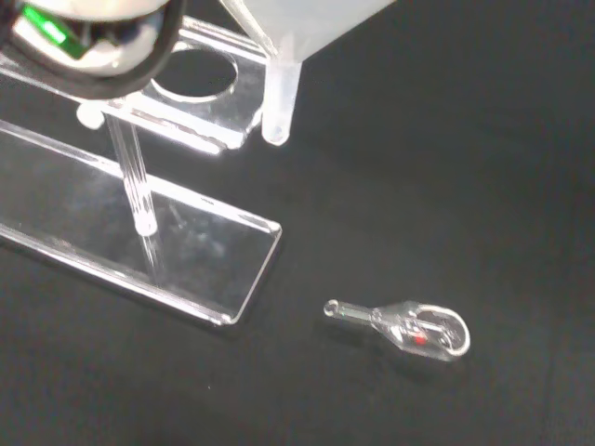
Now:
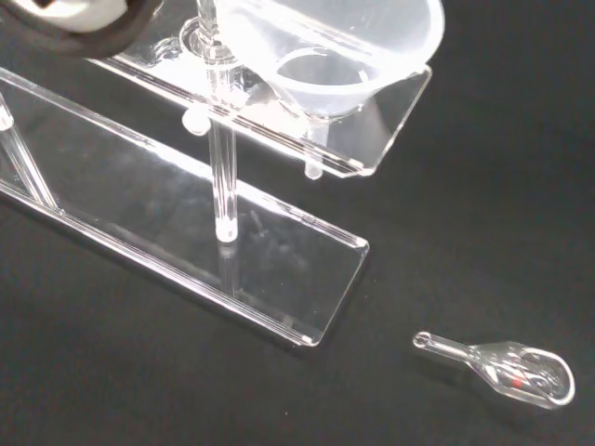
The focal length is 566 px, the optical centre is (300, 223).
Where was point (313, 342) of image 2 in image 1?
[232, 320]
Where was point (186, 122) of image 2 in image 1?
[80, 116]
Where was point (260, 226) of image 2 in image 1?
[179, 218]
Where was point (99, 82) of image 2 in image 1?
[18, 96]
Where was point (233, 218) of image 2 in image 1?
[150, 211]
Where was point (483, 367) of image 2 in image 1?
[388, 328]
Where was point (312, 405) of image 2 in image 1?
[232, 376]
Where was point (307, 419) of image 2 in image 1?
[227, 389]
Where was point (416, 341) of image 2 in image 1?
[326, 310]
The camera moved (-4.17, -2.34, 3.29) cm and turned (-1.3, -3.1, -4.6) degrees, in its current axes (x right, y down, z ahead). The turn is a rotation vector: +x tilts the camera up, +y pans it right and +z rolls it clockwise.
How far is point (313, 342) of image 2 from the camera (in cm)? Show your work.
In image 1: (232, 320)
Lens distortion: small
With the camera's turn undone = (232, 320) rotated by (1.3, 3.1, 4.6) degrees = (256, 302)
Shift in x = 256 - 313 = -57 px
Pixels from centre = 256 - 300 = -44 px
Depth = (focal length · move right - pixels from centre · move ahead) / shift = (566 · (-4.17) - (-44) · 3.29) / (-57) = (-2360.22 - (-144.76)) / (-57) = -2215.46 / (-57) = 38.9 cm
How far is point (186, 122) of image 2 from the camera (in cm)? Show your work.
In image 1: (80, 116)
Lens distortion: small
With the camera's turn undone = (80, 116) rotated by (1.3, 3.1, 4.6) degrees = (123, 89)
Shift in x = 123 - 186 = -63 px
Pixels from centre = 123 - 300 = -177 px
Depth = (focal length · move right - pixels from centre · move ahead) / shift = (566 · (-4.17) - (-177) · 3.29) / (-63) = (-2360.22 - (-582.33)) / (-63) = -1777.89 / (-63) = 28.2 cm
